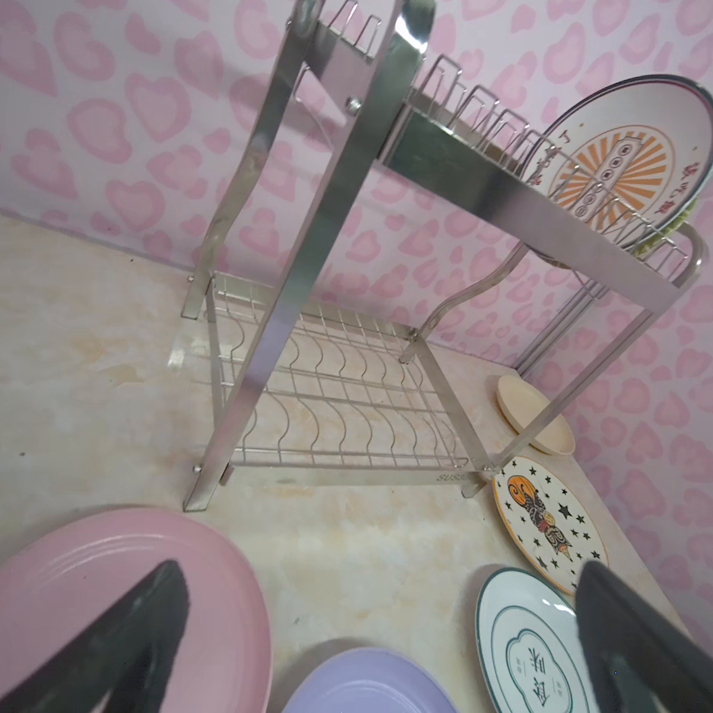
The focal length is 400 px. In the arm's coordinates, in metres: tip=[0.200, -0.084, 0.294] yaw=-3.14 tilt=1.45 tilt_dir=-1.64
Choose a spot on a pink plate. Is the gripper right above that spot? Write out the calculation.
Pink plate: at (53, 587)
Where the gripper would land: below the picture
Error right in the picture: about -0.103 m
Error up in the picture: about 0.101 m
Picture right, in the arm's axes = (cos(yaw), sin(yaw)) = (cos(-3.14), sin(-3.14)) = (-1.000, -0.002)
Picture up, in the arm's axes = (-sin(yaw), cos(yaw)) = (0.002, -1.000)
Move = error right * picture right + error up * picture up = -0.103 * (-1.000, -0.002) + 0.101 * (0.002, -1.000) = (0.103, -0.101) m
Goal = tip + move = (0.200, -0.084) + (0.103, -0.101) = (0.303, -0.185) m
Length of the move = sqrt(0.103^2 + (-0.101)^2) = 0.144 m
Lined up (within 0.02 m)? 0.144 >= 0.02, so no
